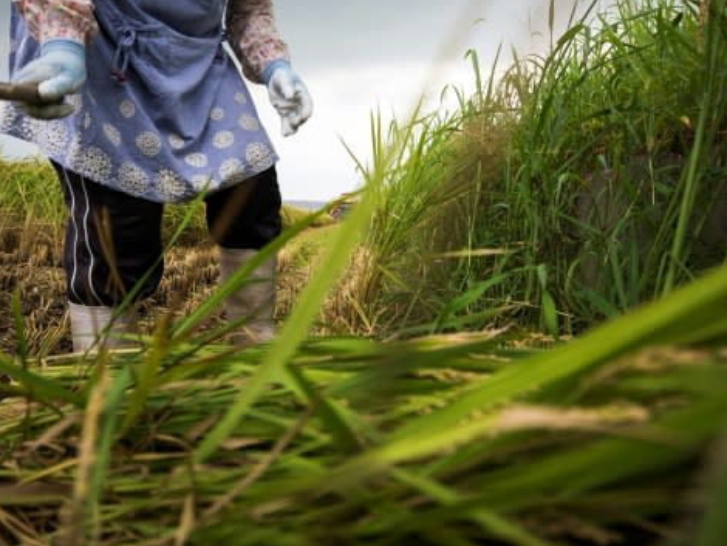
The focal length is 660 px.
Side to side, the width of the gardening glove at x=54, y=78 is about 103 mm.
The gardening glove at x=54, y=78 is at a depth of 1107 mm.
